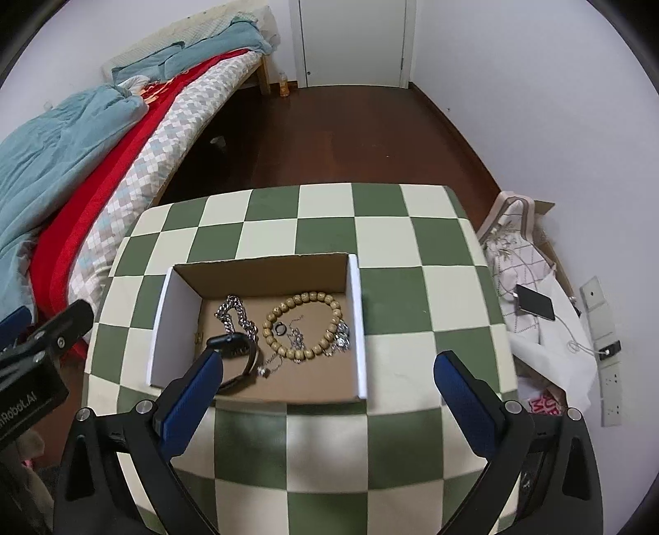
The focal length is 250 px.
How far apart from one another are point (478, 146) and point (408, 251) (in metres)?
1.137

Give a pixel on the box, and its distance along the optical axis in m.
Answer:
[357,313], 0.187 m

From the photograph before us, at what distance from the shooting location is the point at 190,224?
1.103 ft

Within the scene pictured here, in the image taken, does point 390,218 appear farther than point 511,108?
No

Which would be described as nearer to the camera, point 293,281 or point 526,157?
point 293,281

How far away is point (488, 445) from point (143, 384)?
0.324m

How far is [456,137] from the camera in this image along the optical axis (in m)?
1.151

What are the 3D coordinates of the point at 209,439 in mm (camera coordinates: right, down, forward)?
(-119, 161, 198)

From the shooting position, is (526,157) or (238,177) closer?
(526,157)

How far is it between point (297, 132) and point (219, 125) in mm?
635

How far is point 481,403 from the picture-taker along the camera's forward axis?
7.0 cm

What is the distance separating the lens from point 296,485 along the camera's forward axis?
178 mm

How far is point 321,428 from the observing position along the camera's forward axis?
0.678 ft

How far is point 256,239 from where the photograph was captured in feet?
1.031

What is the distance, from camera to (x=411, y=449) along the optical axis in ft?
0.627

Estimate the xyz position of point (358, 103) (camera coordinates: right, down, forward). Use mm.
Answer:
(210, -1210, 1439)

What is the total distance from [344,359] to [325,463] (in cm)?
10.5

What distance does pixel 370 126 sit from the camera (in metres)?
1.252

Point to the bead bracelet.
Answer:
(325, 305)
